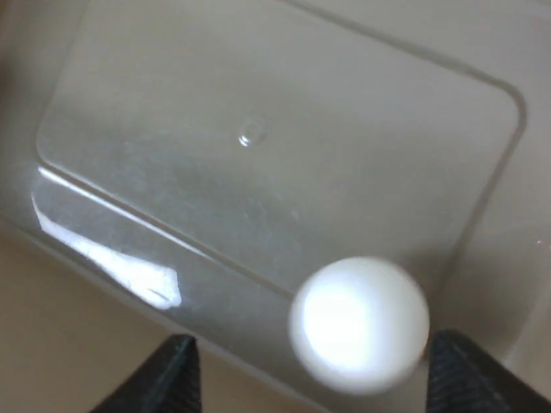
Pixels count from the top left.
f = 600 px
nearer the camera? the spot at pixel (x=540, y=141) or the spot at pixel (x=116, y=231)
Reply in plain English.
Comparing the spot at pixel (x=540, y=141) and the spot at pixel (x=116, y=231), the smaller distance from the camera belongs to the spot at pixel (x=540, y=141).

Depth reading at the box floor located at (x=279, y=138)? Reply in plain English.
From the viewpoint of this photo, the box floor located at (x=279, y=138) is 22.6 centimetres away.

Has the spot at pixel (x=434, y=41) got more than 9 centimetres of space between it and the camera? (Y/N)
Y

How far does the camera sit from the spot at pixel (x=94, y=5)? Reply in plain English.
Measured from the camera, the spot at pixel (x=94, y=5) is 25.3 centimetres away.

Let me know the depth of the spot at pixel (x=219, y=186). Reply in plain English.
From the lens, the spot at pixel (x=219, y=186) is about 23.2 centimetres away.

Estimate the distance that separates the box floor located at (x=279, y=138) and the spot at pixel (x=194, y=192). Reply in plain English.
Measured in 3D, the distance from the box floor located at (x=279, y=138) to the spot at pixel (x=194, y=192) is 4.0 centimetres.

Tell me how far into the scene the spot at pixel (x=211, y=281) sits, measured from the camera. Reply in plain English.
The depth of the spot at pixel (x=211, y=281) is 23.2 centimetres.

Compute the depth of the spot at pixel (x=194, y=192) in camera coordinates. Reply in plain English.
The range from the camera to the spot at pixel (x=194, y=192) is 23.5 centimetres.

